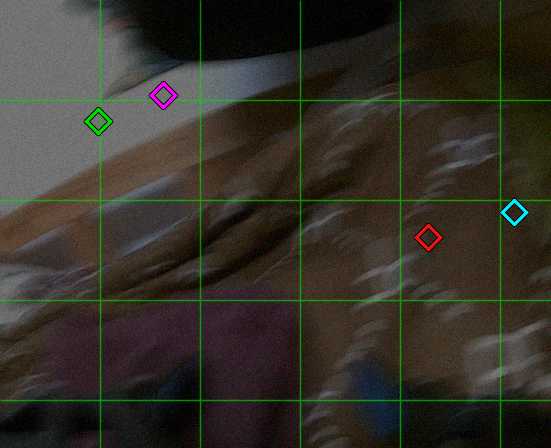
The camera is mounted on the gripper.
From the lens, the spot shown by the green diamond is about 52.2cm away.
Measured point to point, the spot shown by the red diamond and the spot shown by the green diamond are 51.8cm apart.
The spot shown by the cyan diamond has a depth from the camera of 13.8cm.
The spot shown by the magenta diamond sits 51.2cm from the camera.
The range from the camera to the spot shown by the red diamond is 15.5cm.
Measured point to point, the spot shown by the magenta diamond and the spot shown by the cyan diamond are 48.6cm apart.
